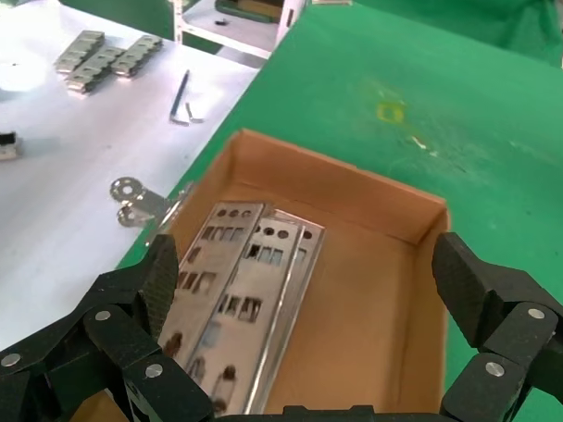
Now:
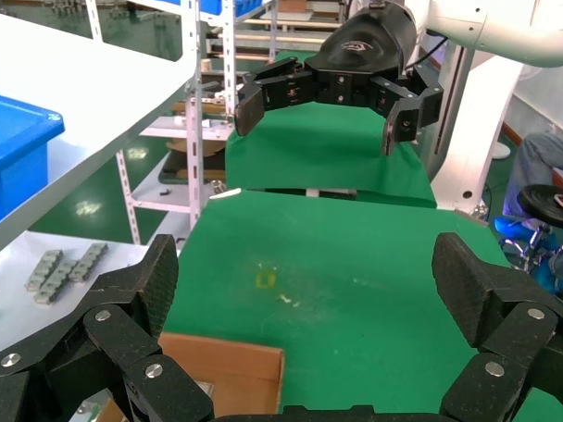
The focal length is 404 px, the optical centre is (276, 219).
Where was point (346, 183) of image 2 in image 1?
hidden
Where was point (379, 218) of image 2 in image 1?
[538, 77]
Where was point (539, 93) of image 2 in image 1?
out of view
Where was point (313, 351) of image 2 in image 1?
[461, 218]
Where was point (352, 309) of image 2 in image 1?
[511, 178]
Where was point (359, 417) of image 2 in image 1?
on the gripper
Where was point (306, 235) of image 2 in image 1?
[444, 72]
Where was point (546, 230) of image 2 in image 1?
out of view
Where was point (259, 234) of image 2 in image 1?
[382, 56]
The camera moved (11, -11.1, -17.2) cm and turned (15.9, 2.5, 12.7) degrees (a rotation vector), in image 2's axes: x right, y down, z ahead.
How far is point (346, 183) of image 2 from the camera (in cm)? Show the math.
Match in image 1: hidden, so can't triangulate
Depth by eye ~ 128.4 cm
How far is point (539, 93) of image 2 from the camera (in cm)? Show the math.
Match in image 1: out of view, so can't triangulate
Depth by eye ~ 274.9 cm
